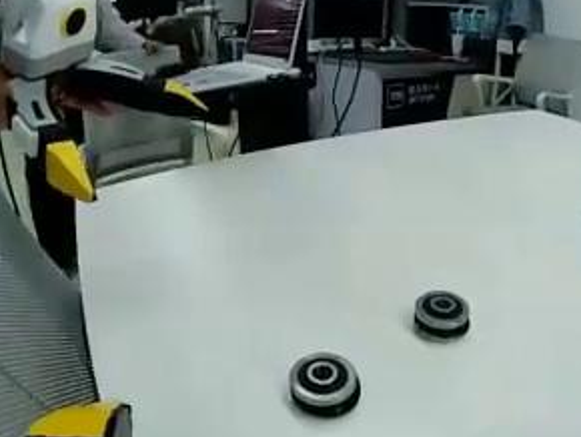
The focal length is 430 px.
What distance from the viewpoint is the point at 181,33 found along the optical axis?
146.45 inches

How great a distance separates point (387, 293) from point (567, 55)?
7.709 feet

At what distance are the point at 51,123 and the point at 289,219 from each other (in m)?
0.288

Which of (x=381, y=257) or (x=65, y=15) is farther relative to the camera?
(x=381, y=257)

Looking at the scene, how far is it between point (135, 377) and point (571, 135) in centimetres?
98.6

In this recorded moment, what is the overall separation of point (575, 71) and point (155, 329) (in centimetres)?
248.3

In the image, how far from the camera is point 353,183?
1.887 ft

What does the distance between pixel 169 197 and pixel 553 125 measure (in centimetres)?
90.5

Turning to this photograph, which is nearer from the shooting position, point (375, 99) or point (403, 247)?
point (403, 247)

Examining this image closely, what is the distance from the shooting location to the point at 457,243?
0.411 m

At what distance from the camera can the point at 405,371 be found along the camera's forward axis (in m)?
0.264

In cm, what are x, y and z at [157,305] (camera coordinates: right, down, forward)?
(-11.6, 7.4, 34.9)

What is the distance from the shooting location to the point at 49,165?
0.248m

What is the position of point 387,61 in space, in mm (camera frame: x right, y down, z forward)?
(530, -898, 2252)

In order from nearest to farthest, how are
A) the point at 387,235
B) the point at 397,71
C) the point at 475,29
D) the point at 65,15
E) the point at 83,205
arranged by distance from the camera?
the point at 65,15, the point at 387,235, the point at 83,205, the point at 397,71, the point at 475,29

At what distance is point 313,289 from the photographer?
0.361 metres

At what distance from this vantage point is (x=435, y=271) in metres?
0.371

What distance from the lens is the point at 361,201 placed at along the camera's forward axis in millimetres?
520

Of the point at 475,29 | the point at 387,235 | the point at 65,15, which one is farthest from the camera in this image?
the point at 475,29

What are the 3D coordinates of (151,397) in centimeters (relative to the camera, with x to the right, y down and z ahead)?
(-9.7, 11.8, 25.7)

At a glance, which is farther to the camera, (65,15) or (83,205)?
(83,205)

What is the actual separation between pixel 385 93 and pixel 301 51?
1489mm

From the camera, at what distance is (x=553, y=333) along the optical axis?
0.900 ft
